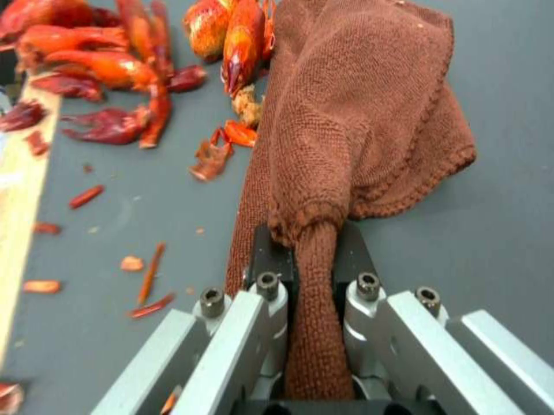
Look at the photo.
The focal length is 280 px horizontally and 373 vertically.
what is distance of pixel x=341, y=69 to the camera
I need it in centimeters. I'd say 14.3 cm.
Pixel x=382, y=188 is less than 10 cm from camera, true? No
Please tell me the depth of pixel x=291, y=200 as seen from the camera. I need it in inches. It's roughly 4.4 in from the lens.
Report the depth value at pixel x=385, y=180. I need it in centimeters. It's 15.2 cm away.
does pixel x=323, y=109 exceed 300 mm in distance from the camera No
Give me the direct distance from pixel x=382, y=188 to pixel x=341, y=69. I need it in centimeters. Straight line: 5.3 cm.
